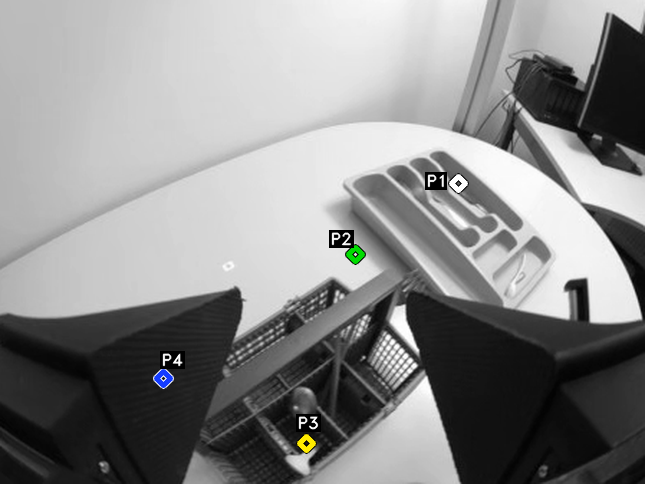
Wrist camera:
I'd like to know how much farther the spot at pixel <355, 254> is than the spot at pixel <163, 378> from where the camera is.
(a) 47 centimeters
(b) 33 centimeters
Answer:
(a) 47 centimeters
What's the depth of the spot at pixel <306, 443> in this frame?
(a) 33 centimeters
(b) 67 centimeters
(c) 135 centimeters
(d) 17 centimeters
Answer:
(a) 33 centimeters
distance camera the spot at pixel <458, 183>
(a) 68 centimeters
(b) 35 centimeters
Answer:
(a) 68 centimeters
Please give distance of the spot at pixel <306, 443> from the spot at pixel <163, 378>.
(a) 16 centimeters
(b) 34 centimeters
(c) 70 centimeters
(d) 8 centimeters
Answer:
(b) 34 centimeters
